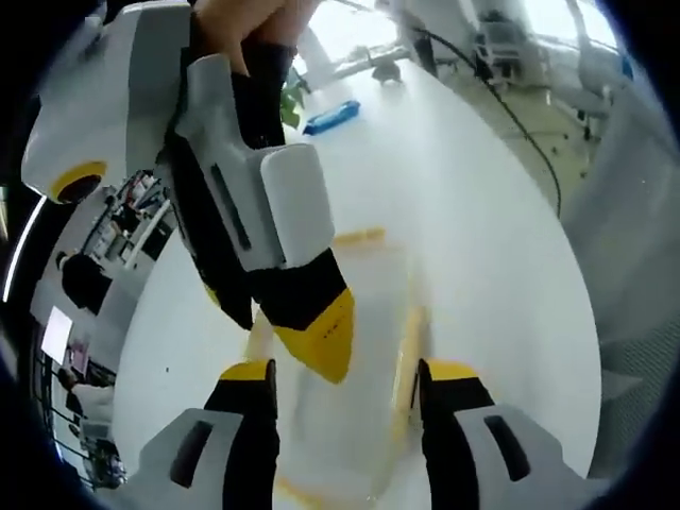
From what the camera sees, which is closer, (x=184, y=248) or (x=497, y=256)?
(x=497, y=256)

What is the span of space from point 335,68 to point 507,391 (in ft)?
14.937

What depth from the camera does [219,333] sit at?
27.5 cm

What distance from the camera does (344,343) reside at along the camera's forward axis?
8.5cm

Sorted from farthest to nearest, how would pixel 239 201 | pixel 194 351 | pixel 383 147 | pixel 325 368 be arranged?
1. pixel 383 147
2. pixel 194 351
3. pixel 325 368
4. pixel 239 201

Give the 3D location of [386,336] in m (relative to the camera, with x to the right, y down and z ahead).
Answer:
(0.033, 0.069, 0.182)

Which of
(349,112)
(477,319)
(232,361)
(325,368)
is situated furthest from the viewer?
(349,112)

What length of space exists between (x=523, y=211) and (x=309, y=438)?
0.997 ft

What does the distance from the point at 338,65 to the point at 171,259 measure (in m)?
4.206

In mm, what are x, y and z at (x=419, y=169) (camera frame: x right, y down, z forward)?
(101, -121, 290)

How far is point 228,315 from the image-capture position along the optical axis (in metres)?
0.130

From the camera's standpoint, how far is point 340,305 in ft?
0.263

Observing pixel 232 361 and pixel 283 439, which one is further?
pixel 232 361

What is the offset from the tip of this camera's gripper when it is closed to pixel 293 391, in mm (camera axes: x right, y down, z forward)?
(-48, 79, 59)

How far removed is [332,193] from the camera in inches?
13.56

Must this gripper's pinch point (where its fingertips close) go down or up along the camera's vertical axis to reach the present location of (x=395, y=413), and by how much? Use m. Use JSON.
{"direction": "down", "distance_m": 0.071}

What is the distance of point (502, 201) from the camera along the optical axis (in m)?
0.202

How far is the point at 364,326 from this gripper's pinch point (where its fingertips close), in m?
0.075

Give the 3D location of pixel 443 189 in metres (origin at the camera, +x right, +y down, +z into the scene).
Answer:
(0.117, -0.080, 0.249)

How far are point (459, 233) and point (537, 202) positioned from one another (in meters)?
0.108

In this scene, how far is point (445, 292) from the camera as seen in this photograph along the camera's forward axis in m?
0.181

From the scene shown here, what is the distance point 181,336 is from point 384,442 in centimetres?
39.1

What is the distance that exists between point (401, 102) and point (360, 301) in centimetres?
54.1

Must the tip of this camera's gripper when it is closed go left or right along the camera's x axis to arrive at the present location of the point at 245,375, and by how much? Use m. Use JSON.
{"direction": "left", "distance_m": 0.041}

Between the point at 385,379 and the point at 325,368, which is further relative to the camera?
the point at 385,379

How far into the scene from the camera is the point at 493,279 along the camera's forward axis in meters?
0.165

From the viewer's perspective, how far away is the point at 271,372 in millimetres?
88
